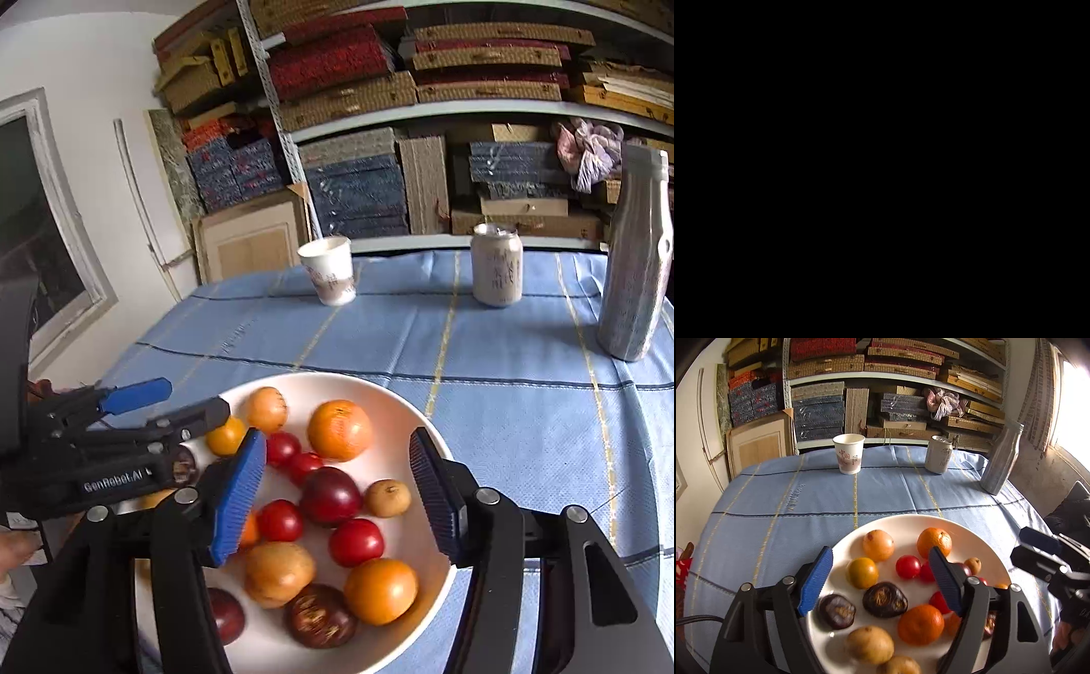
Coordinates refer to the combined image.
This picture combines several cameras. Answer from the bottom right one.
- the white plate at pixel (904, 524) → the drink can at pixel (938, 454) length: 234 mm.
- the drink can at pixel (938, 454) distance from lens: 359 mm.
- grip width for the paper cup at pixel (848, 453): 60 mm.
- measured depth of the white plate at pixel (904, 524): 224 mm.
